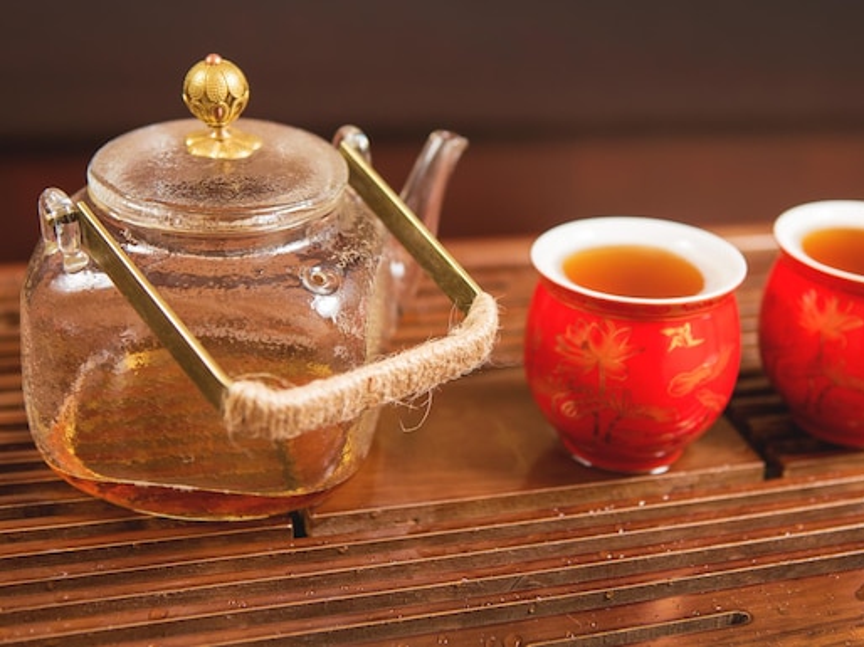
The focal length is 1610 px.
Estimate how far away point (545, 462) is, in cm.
53.3
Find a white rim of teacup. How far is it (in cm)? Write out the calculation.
Position in the image: (646, 234)
Edges: (533, 244), (745, 263)
Size in pixels = sqrt((745 - 533)**2 + (263 - 244)**2) = 213 px
Physical size ~ 7.0 cm
Depth = focal length * physical size / size in pixels = 1610 * 7.0 / 213 = 52.9 cm
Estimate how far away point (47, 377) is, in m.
0.48
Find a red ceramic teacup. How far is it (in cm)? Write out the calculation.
Position in the image: (632, 338)
Edges: (622, 469), (642, 220)
Size in pixels = sqrt((642 - 622)**2 + (469 - 220)**2) = 250 px
Physical size ~ 7.9 cm
Depth = focal length * physical size / size in pixels = 1610 * 7.9 / 250 = 50.9 cm
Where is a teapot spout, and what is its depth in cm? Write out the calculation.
Position in the image: (424, 202)
Edges: (395, 301), (446, 131)
Size in pixels = sqrt((446 - 395)**2 + (301 - 131)**2) = 177 px
Physical size ~ 6.2 cm
Depth = focal length * physical size / size in pixels = 1610 * 6.2 / 177 = 56.4 cm
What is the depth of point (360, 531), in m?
0.50
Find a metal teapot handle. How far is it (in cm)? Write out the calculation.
Position in the image: (342, 387)
Edges: (49, 219), (493, 333)
Size in pixels = sqrt((493 - 49)**2 + (333 - 219)**2) = 458 px
Physical size ~ 12.7 cm
Depth = focal length * physical size / size in pixels = 1610 * 12.7 / 458 = 44.6 cm
